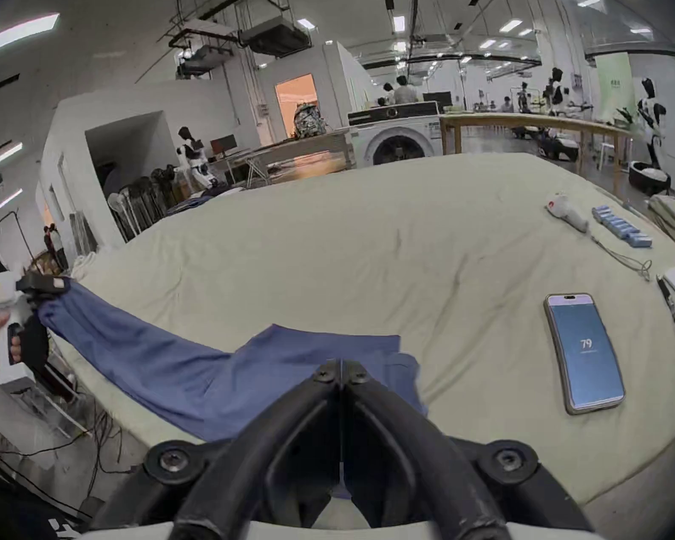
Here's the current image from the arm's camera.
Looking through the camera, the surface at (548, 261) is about 27.4 cm away.
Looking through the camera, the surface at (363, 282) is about 35.6 cm away.
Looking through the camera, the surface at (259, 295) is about 38.9 cm away.
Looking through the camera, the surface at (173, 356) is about 29.0 cm away.
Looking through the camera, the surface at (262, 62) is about 478.1 cm away.
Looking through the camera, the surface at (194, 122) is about 430.8 cm away.
